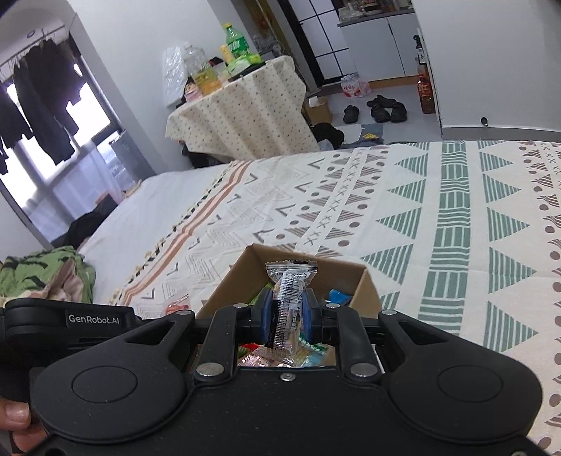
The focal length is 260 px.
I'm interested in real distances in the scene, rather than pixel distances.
The point at <281, 228> and the point at <66, 183> are 2697 millimeters apart.
Of the point at <281, 228> and the point at <72, 220>, nearest the camera position is the point at <281, 228>.
The scene depth at the point at <96, 112> is 2089 millimeters.
From the viewpoint of this photo, the point at <243, 214> is 588 millimeters away.
Checking the point at <364, 237> against the point at <426, 283>, the one with less depth is the point at <426, 283>.
The range from the camera to the point at <66, 183> is 1915 millimeters.
Measured point to point, the point at <96, 112> and the point at <364, 237> are 3084 millimeters apart.
